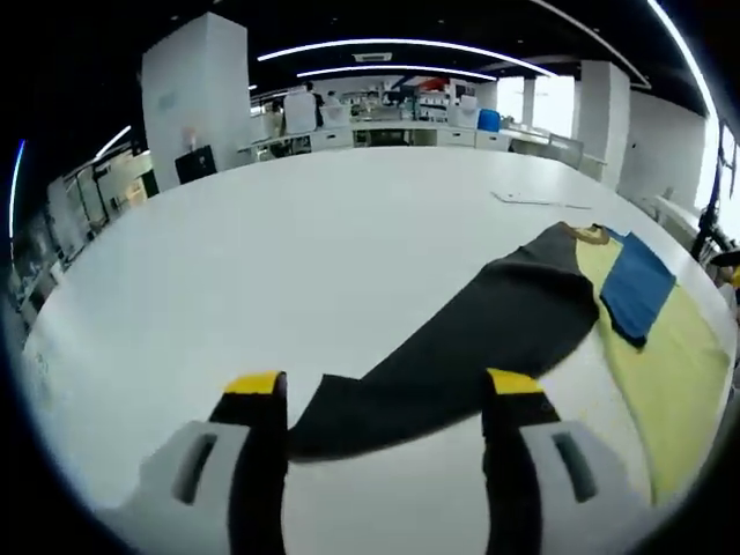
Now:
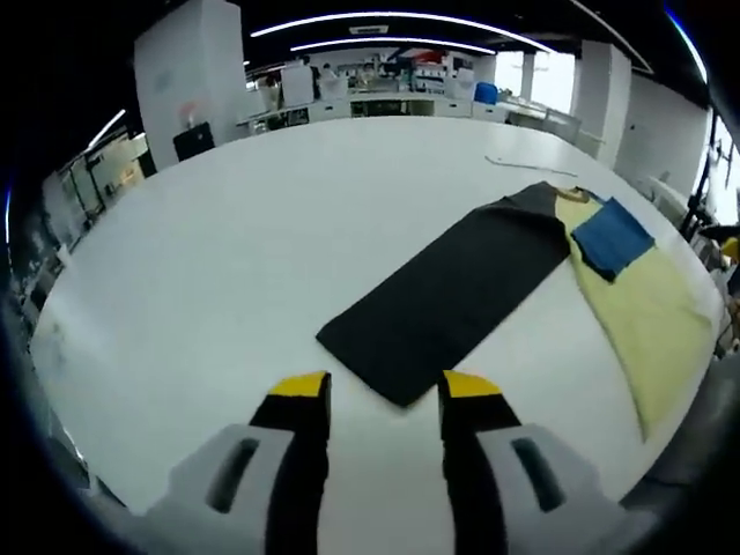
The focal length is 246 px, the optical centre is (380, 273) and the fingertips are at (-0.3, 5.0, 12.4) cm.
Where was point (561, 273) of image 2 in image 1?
[587, 343]
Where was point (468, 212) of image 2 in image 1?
[484, 267]
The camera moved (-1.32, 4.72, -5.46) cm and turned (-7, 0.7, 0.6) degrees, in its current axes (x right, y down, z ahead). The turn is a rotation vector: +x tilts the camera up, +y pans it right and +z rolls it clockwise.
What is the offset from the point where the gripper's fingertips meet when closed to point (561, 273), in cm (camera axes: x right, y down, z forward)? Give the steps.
In image 1: (587, 343)
Lens distortion: too large to triangulate
Depth ≈ 22.0 cm
Right of the camera ≈ 20.2 cm
Down from the camera ≈ 0.0 cm
Offset = (right, down, depth) - fingertips = (20.2, 0.0, 22.0) - (-0.3, 5.0, 12.4) = (20.5, -5.0, 9.6) cm
Between the fingers? no
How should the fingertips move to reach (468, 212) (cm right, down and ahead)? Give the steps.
In image 1: (484, 267)
Lens distortion: too large to triangulate
Depth ≈ 30.5 cm
Right of the camera ≈ 11.7 cm
Down from the camera ≈ -8.2 cm
Offset = (right, down, depth) - fingertips = (11.7, -8.2, 30.5) - (-0.3, 5.0, 12.4) = (12.0, -13.2, 18.1) cm
Between the fingers? no
